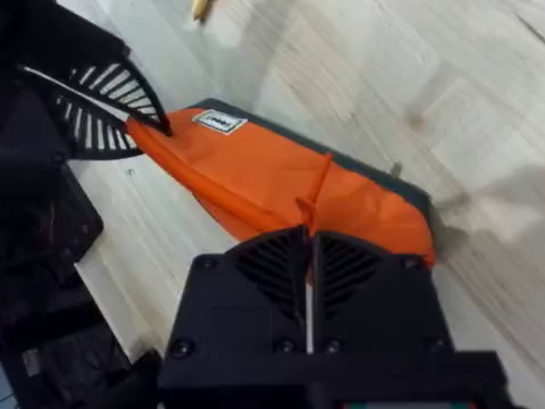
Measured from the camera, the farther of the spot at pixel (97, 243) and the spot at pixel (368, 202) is the spot at pixel (97, 243).
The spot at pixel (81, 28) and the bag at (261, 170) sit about 133 millimeters from each other.
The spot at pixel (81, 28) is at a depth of 249 millimeters.
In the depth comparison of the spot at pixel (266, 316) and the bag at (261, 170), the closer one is the spot at pixel (266, 316).
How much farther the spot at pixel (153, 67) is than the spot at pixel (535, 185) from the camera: 155 millimeters.
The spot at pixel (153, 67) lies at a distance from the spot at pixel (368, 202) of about 265 millimeters.
